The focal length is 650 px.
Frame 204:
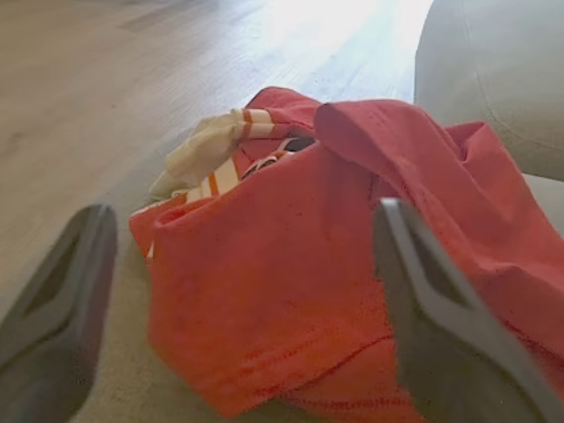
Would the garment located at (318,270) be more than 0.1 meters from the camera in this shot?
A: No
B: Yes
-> B
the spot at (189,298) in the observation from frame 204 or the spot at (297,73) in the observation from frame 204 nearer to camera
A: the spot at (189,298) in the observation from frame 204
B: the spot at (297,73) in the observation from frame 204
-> A
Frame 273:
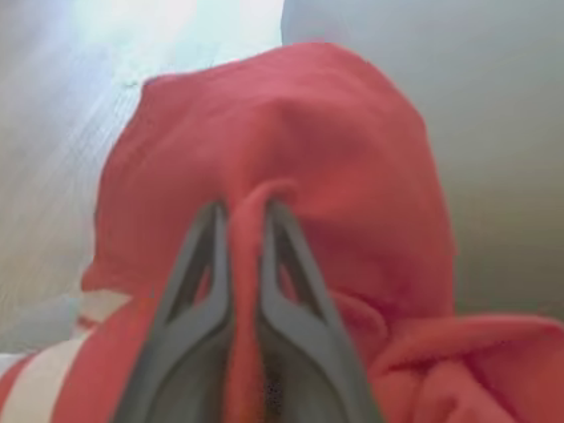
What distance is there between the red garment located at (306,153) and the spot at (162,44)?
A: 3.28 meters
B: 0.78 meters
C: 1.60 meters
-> C
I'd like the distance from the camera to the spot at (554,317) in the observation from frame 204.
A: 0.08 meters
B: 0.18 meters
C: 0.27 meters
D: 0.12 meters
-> C
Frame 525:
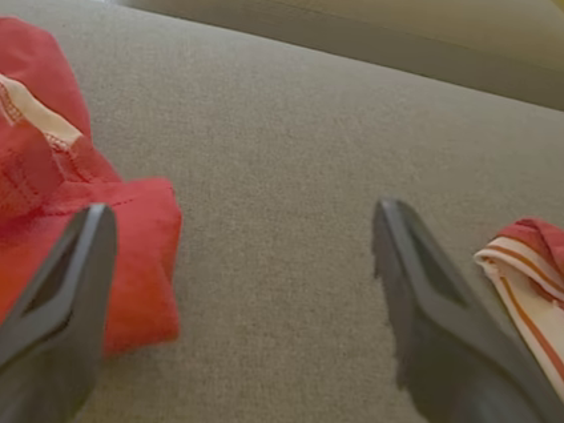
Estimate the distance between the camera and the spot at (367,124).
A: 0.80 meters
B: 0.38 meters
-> B
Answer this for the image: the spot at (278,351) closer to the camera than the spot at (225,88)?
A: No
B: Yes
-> B
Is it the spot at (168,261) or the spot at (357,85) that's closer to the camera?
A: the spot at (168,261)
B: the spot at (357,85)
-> A
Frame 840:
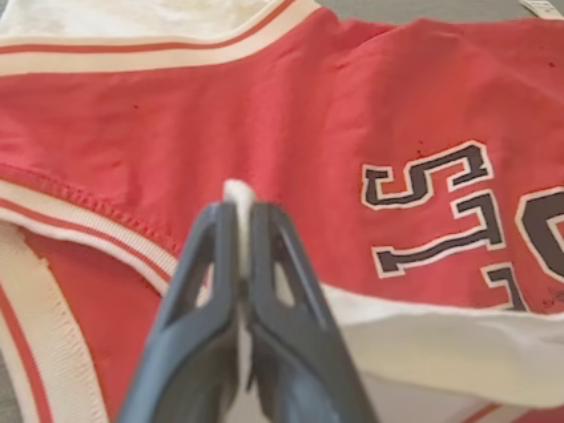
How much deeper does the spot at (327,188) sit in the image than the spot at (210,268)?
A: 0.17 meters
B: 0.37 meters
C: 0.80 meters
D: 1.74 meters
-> A
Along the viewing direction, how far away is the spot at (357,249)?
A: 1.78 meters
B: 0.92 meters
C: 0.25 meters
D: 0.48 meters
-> C
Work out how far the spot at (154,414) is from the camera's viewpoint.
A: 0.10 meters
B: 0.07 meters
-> B
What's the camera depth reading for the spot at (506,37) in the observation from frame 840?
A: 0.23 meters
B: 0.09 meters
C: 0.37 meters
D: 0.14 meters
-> C
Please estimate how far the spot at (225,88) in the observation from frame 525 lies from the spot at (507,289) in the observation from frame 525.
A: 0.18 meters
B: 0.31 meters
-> A
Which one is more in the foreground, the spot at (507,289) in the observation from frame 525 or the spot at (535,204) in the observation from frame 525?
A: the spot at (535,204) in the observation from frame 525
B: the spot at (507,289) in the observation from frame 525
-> B
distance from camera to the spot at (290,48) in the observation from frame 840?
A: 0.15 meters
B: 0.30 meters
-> B
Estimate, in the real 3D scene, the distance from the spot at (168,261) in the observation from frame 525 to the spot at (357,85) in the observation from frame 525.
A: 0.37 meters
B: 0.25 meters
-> B
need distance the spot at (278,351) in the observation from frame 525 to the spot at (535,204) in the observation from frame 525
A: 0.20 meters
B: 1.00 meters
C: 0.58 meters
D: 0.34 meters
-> A
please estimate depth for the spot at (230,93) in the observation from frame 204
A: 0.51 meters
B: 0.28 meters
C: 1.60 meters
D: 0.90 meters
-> C
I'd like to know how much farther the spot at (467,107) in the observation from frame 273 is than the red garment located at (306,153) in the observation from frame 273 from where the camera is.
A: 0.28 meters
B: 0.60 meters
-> B
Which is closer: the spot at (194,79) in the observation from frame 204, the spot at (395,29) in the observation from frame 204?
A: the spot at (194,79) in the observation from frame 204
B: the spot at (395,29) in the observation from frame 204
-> A
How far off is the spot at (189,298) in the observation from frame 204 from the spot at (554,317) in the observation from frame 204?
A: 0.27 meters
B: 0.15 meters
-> B
